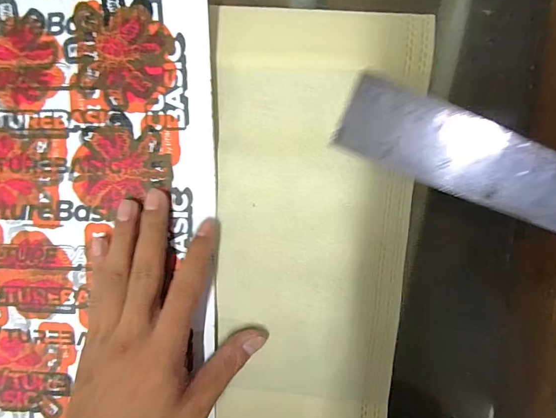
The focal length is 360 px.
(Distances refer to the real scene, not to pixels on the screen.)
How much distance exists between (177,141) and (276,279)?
116 millimetres

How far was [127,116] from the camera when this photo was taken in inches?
9.84

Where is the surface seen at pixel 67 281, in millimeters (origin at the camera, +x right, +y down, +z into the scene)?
(-155, 54, 258)

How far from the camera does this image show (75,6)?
0.25 meters

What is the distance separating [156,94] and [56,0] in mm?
95

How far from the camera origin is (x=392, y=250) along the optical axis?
243 millimetres

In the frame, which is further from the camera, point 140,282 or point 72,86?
point 72,86

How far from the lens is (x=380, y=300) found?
9.58 inches

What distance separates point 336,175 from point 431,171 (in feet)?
0.27

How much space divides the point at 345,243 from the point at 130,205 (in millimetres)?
149

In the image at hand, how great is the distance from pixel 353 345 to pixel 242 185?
0.13 metres

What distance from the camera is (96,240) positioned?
0.828 ft

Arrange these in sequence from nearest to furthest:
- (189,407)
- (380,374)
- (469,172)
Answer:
(469,172)
(189,407)
(380,374)

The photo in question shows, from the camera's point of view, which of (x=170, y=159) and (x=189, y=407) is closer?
(x=189, y=407)

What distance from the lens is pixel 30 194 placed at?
256mm

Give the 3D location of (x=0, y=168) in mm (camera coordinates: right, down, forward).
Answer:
(-201, -29, 256)

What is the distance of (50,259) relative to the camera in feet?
0.85

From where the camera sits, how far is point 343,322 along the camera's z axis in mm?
246

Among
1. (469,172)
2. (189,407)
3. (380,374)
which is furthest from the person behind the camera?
(380,374)

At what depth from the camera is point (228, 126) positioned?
0.25 meters

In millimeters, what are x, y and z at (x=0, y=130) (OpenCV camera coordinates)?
(-199, -56, 257)

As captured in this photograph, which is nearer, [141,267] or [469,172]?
[469,172]

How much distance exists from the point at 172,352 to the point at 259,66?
0.19 metres
